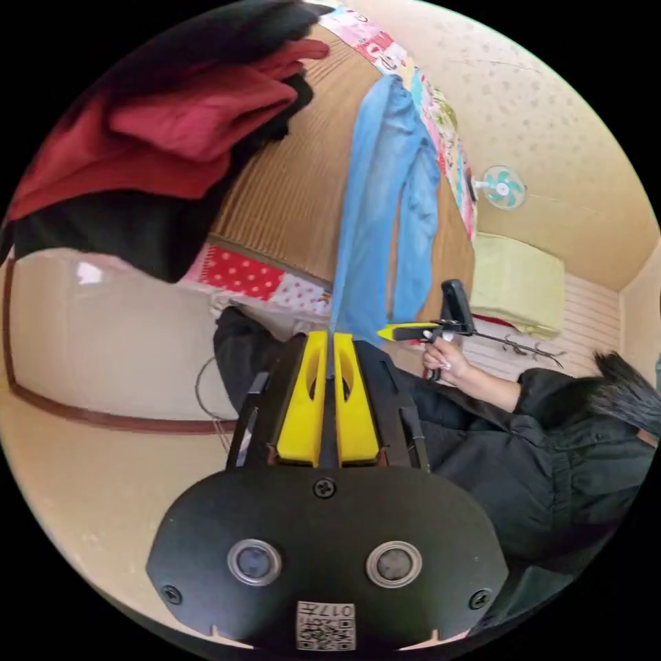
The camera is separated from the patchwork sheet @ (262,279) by 26 cm.
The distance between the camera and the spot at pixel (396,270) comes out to 47 cm.
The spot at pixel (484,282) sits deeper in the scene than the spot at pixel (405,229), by 119 cm.
